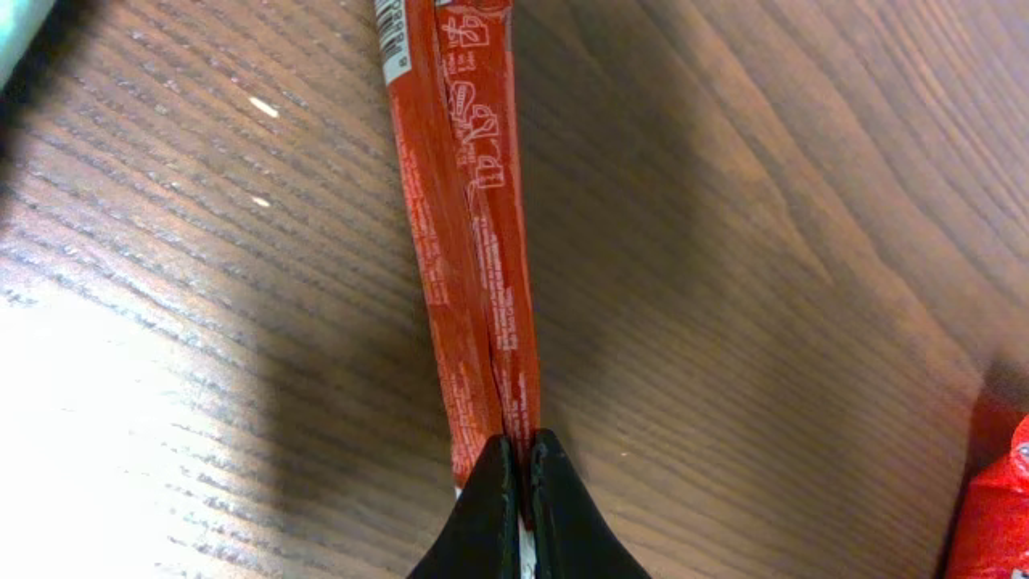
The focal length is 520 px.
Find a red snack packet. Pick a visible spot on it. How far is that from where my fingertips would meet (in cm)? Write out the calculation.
Where the fingertips would meet: at (508, 479), depth ≈ 9.5 cm
Red snack packet: at (444, 39), depth ≈ 10.2 cm
Ahead = object depth - fingertip depth = 10.2 - 9.5 = 0.7 cm
Right of the fingertips ≈ -1.3 cm
Down from the fingertips ≈ -8.4 cm
Straight-line distance = √(ahead² + right² + down²) = √(0.7² + (-1.3)² + (-8.4)²) = 8.5 cm
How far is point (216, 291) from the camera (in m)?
0.097
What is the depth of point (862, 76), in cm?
16.8
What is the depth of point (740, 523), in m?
0.160
